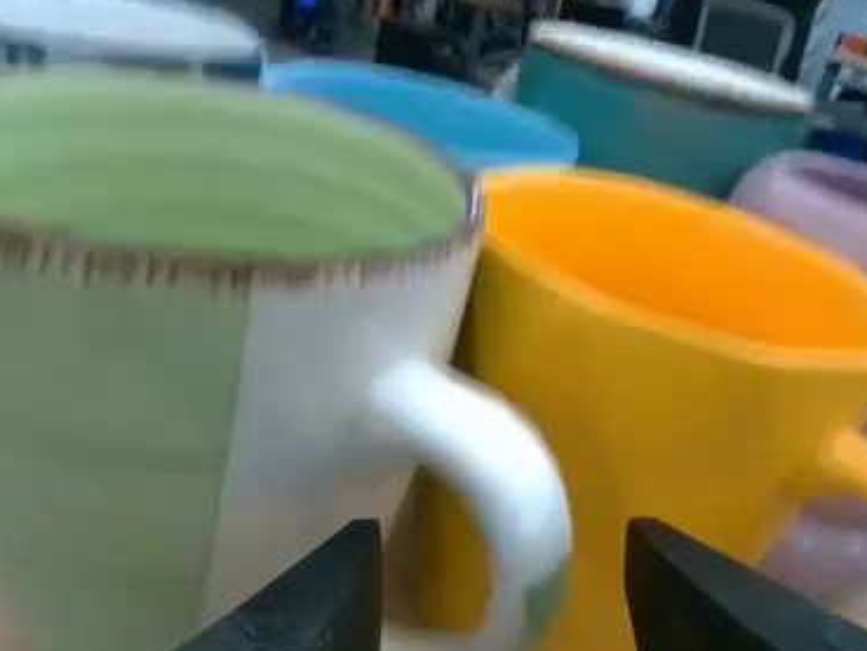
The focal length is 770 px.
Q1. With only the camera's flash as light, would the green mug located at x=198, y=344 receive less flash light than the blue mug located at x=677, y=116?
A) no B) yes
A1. A) no

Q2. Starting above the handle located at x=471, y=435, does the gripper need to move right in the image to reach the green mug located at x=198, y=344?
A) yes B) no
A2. B) no

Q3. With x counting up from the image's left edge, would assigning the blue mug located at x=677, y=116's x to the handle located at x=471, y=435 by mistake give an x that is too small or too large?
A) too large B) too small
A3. A) too large

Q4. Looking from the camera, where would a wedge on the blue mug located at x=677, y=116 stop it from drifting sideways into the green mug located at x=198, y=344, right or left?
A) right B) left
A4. B) left

